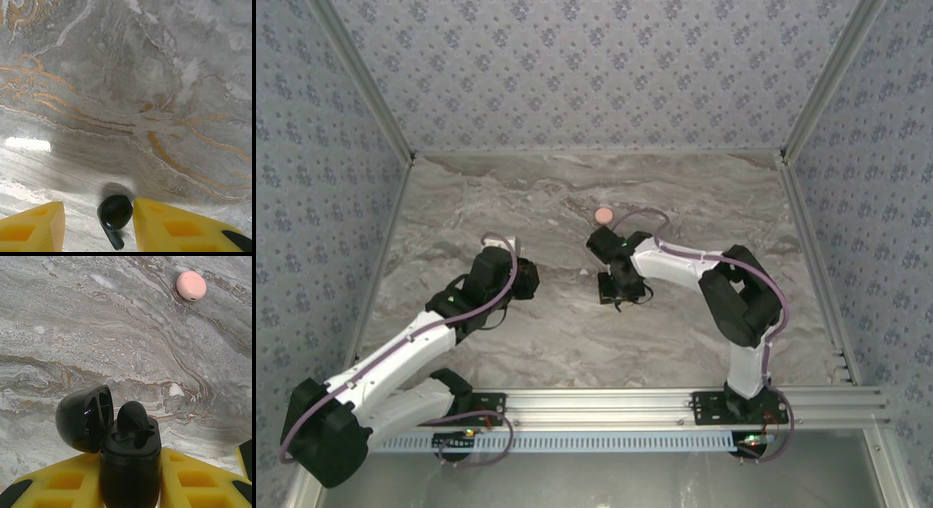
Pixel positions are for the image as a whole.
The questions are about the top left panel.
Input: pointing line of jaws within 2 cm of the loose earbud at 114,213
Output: Yes
